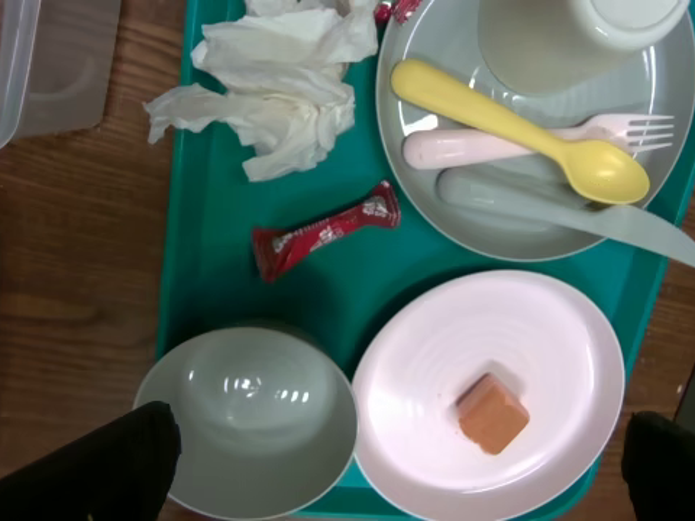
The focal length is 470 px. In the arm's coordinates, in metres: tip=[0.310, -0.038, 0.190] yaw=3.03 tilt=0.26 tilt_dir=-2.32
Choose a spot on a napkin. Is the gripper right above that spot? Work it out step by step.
Napkin: pixel (277, 55)
Where the gripper would land: (348, 239)
Error right in the image ≈ -0.033 m
Error up in the image ≈ 0.093 m
Image right, in the arm's axes = (cos(yaw), sin(yaw)) = (cos(3.03), sin(3.03)) = (-0.994, 0.111)
Image up, in the arm's axes = (-sin(yaw), cos(yaw)) = (-0.111, -0.994)
Move = error right × image right + error up × image up = -0.033 × (-0.994, 0.111) + 0.093 × (-0.111, -0.994) = (0.022, -0.096) m
New position = tip + move = (0.310, -0.038) + (0.022, -0.096) = (0.332, -0.134) m
Distance to move = √(0.022² + (-0.096)²) = 0.098 m
Lined up (within 0.02 m)? 0.098 ≥ 0.02, so no
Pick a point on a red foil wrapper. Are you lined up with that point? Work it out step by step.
Red foil wrapper: pixel (280, 246)
Where the gripper would land: (348, 239)
Error right in the image ≈ -0.038 m
Error up in the image ≈ 0.002 m
Image right, in the arm's axes = (cos(yaw), sin(yaw)) = (cos(3.03), sin(3.03)) = (-0.994, 0.111)
Image up, in the arm's axes = (-sin(yaw), cos(yaw)) = (-0.111, -0.994)
Move = error right × image right + error up × image up = -0.038 × (-0.994, 0.111) + 0.002 × (-0.111, -0.994) = (0.038, -0.006) m
New position = tip + move = (0.310, -0.038) + (0.038, -0.006) = (0.348, -0.044) m
Distance to move = √(0.038² + (-0.006)²) = 0.038 m
Lined up (within 0.02 m)? 0.038 ≥ 0.02, so no
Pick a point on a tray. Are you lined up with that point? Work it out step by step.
Tray: pixel (354, 282)
Where the gripper would land: (348, 239)
Error right in the image ≈ 0.003 m
Error up in the image ≈ -0.028 m
Image right, in the arm's axes = (cos(yaw), sin(yaw)) = (cos(3.03), sin(3.03)) = (-0.994, 0.111)
Image up, in the arm's axes = (-sin(yaw), cos(yaw)) = (-0.111, -0.994)
Move = error right × image right + error up × image up = 0.003 × (-0.994, 0.111) + (-0.028) × (-0.111, -0.994) = (0.000, 0.028) m
New position = tip + move = (0.310, -0.038) + (0.000, 0.028) = (0.310, -0.010) m
Distance to move = √(0.000² + 0.028²) = 0.028 m
Lined up (within 0.02 m)? 0.028 ≥ 0.02, so no
